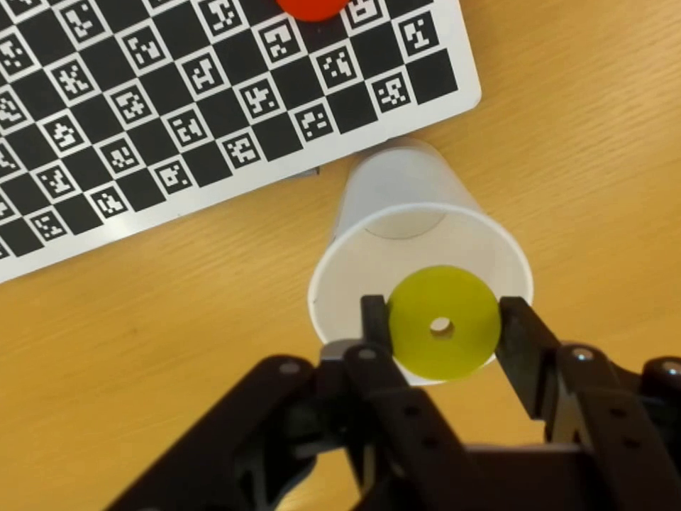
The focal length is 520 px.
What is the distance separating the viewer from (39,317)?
0.347 m

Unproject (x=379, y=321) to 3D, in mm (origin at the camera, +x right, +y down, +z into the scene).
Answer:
(11, 19, 147)

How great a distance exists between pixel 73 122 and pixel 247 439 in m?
0.222

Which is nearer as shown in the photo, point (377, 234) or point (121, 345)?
point (377, 234)

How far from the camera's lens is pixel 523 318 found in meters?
0.149

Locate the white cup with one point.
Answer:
(408, 181)

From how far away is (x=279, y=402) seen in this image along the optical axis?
10.6 cm

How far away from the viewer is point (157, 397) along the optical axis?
38.6cm

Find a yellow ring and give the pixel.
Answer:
(422, 290)

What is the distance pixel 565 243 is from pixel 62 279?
313mm

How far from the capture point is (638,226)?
0.304 m

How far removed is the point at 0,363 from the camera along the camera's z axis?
36.8 centimetres

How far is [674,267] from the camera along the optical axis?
12.58 inches

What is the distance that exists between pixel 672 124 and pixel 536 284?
0.382 ft

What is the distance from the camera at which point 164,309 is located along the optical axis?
0.344m

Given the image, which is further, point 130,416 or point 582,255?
point 130,416

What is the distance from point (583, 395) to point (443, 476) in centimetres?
4.1

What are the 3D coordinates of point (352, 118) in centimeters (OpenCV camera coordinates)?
(0.6, -6.6, 25.2)

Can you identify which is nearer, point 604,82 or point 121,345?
point 604,82
